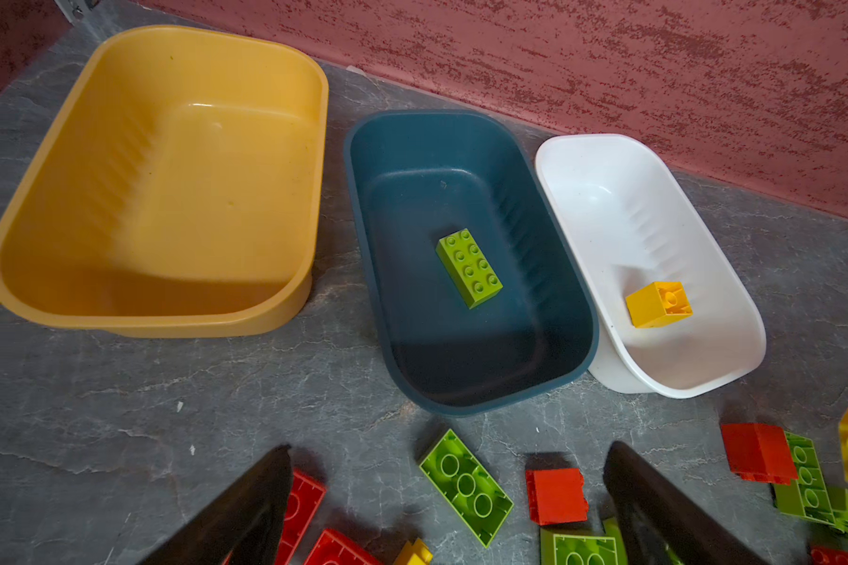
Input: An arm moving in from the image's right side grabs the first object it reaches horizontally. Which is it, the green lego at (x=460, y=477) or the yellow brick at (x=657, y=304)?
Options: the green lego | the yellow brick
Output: the yellow brick
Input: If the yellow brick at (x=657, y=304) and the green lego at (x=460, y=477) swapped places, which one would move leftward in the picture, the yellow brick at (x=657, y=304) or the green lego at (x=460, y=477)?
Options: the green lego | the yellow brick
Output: the yellow brick
